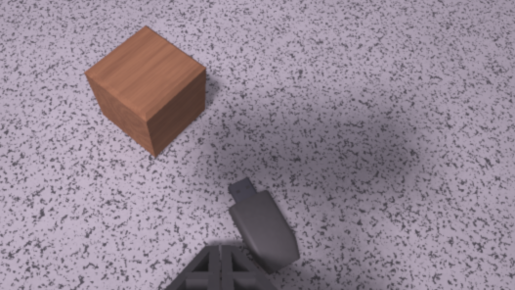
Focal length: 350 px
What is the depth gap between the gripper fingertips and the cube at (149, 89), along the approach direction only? 1.4 centimeters
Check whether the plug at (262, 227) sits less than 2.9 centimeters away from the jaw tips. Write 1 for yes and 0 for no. 1
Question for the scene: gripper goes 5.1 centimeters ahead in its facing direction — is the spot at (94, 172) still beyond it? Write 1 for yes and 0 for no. 0
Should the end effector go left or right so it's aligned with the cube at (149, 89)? Left
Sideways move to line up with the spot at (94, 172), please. Left 4.4 centimeters
